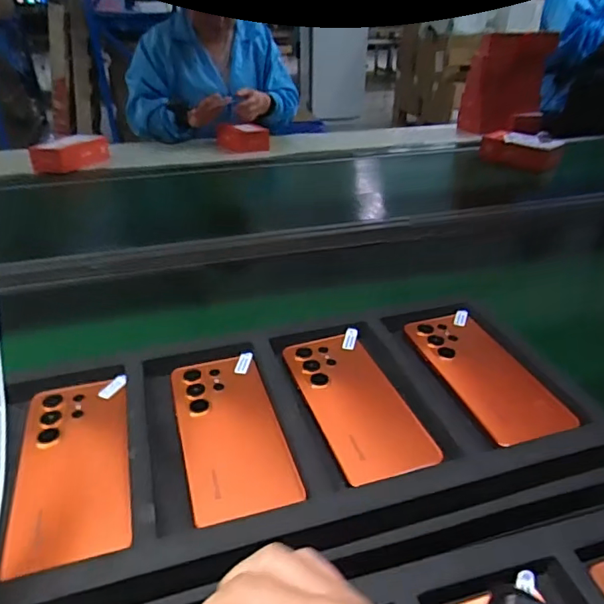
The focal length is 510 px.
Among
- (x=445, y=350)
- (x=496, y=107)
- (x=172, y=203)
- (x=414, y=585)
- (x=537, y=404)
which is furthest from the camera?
(x=172, y=203)

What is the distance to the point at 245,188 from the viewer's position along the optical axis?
155.4 centimetres

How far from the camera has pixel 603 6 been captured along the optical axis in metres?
1.557

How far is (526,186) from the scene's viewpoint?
144.0cm

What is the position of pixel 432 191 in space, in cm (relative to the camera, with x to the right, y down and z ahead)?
(47.8, -40.5, 187.0)

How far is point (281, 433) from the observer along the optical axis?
1.319 ft

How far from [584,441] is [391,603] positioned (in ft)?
0.613

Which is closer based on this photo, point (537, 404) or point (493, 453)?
point (493, 453)

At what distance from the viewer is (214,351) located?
0.479m

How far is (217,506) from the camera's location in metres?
0.347

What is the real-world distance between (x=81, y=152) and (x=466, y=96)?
3.691 ft

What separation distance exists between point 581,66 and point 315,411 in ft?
5.566

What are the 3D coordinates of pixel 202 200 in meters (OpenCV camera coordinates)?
(-0.311, -0.315, 1.589)

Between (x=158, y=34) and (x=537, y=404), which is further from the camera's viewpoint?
(x=158, y=34)

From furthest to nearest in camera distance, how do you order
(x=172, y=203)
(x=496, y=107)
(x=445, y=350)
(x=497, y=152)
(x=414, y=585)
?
(x=172, y=203) → (x=496, y=107) → (x=497, y=152) → (x=445, y=350) → (x=414, y=585)

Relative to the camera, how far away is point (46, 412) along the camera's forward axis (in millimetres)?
418

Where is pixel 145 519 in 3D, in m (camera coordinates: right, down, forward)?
(-0.100, 0.139, 0.326)

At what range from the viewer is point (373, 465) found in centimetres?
37.4

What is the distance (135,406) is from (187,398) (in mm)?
43

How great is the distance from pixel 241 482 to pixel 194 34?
1413 mm

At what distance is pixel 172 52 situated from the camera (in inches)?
57.06

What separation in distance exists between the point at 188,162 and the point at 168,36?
0.370 m

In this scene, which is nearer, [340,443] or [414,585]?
[414,585]
